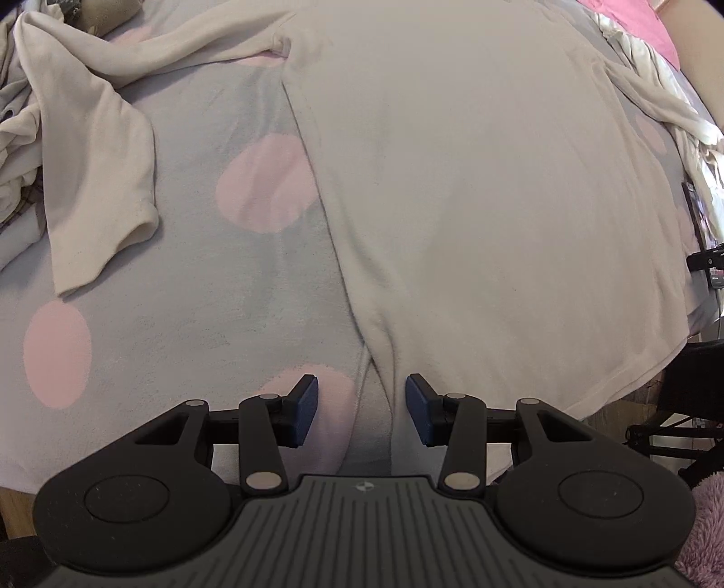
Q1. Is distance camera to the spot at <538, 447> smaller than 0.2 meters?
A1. Yes

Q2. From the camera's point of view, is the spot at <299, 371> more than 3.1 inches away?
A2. Yes

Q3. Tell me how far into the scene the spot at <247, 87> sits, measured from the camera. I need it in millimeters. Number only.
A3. 210

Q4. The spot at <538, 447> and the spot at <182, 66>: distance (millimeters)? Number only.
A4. 324

